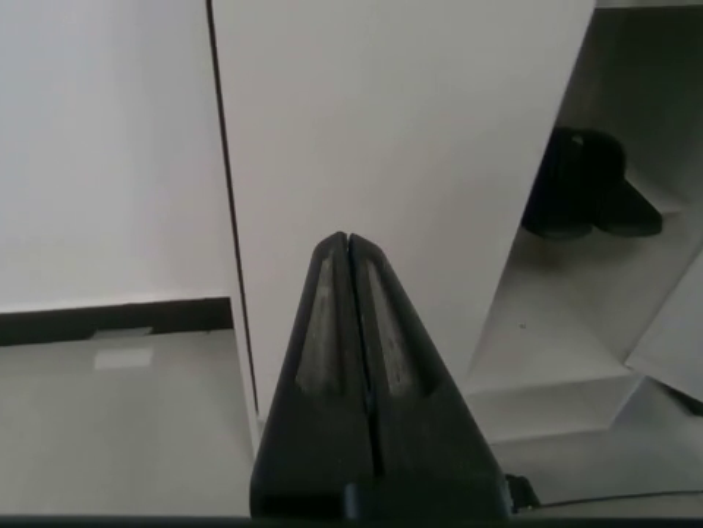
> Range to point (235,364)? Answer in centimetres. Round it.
Point (235,364) is at a depth of 77 centimetres.
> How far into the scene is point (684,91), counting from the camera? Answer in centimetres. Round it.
Point (684,91) sits 58 centimetres from the camera.
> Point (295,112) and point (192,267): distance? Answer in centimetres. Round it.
distance from point (295,112) to point (192,267) is roughly 45 centimetres
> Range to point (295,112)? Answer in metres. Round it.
The depth of point (295,112) is 0.37 metres.
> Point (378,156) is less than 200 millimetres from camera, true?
No
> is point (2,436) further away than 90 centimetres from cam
No
